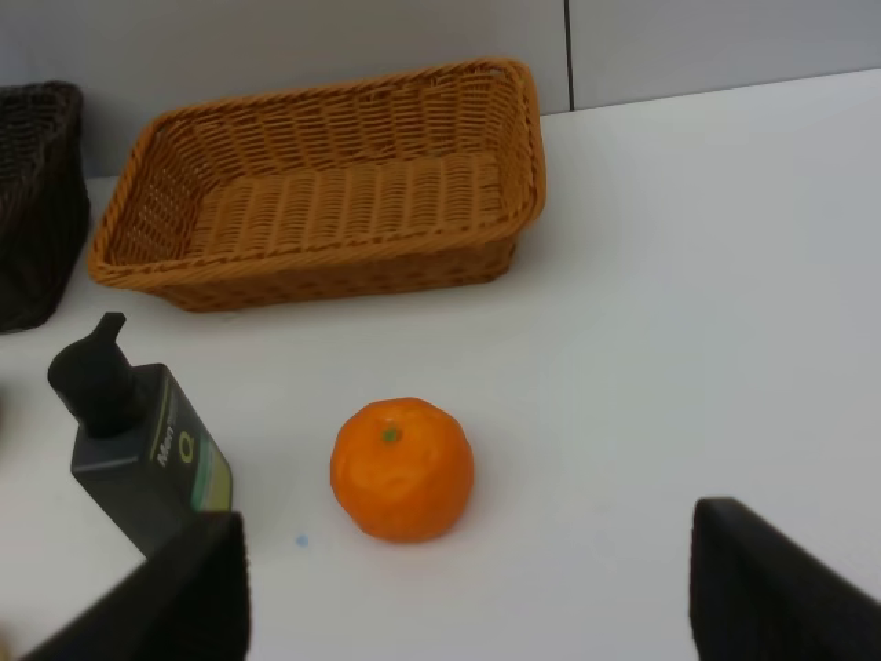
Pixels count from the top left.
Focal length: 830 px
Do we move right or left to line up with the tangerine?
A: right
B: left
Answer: B
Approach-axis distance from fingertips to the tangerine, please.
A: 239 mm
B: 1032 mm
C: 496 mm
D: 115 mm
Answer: A
